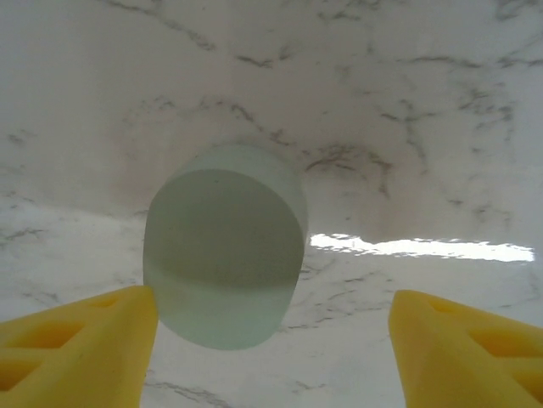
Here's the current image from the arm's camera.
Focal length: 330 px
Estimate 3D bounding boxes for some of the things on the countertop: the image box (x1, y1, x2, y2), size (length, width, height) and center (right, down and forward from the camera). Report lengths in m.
- pale green cup: [143, 144, 307, 349]; [0.054, 0.039, 0.026]; [-0.013, 0.012, 0.096] m

